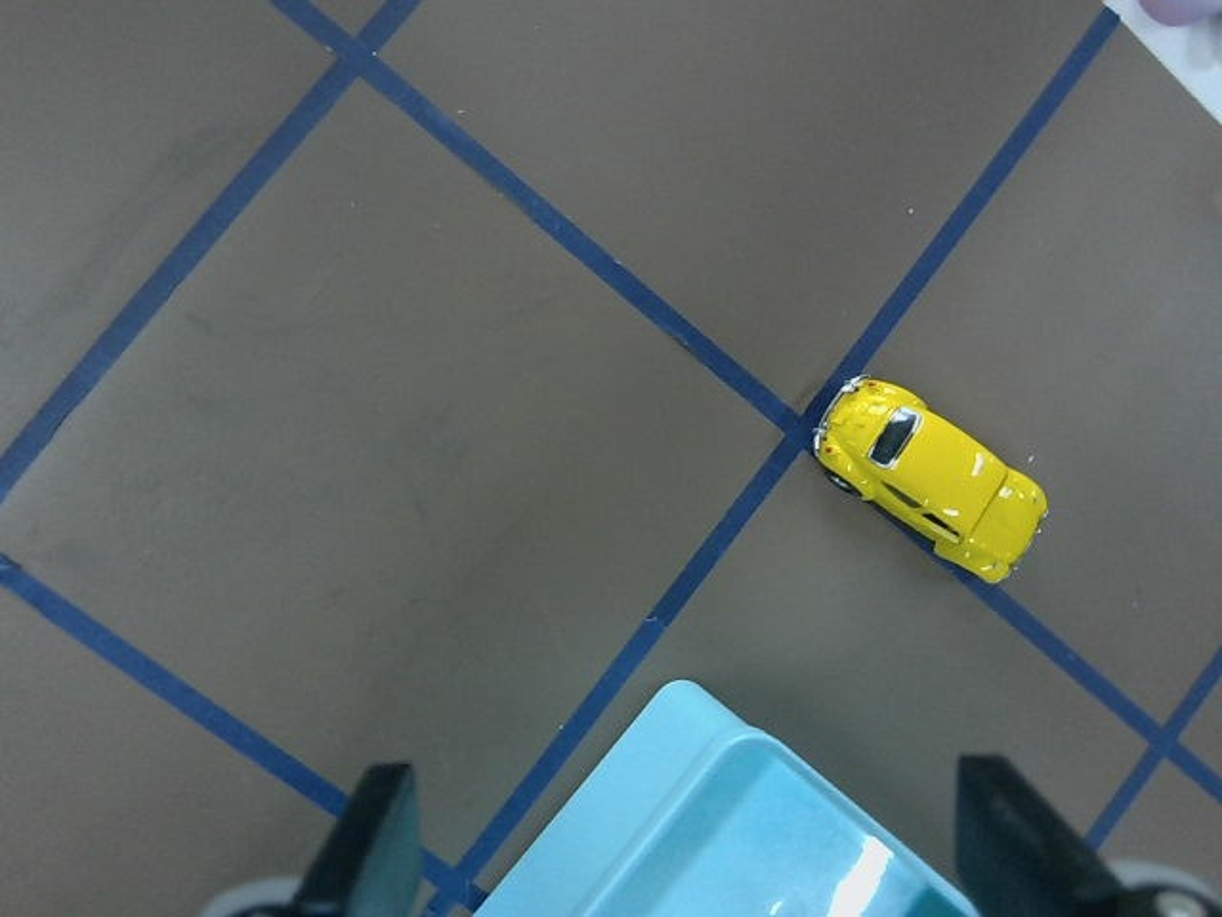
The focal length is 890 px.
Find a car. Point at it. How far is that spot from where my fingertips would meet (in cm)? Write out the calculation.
Where the fingertips would meet: pixel (680, 778), depth ≈ 16.0 cm
Car: pixel (884, 447), depth ≈ 35.7 cm
Ahead = object depth − fingertip depth = 35.7 − 16.0 = 19.7 cm
Right of the fingertips ≈ 9.7 cm
Down from the fingertips ≈ -6.2 cm
Total distance = √(ahead² + right² + down²) = √(19.7² + 9.7² + (-6.2)²) = 22.8 cm
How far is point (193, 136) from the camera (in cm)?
34.0
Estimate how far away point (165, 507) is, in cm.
34.6
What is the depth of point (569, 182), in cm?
36.2
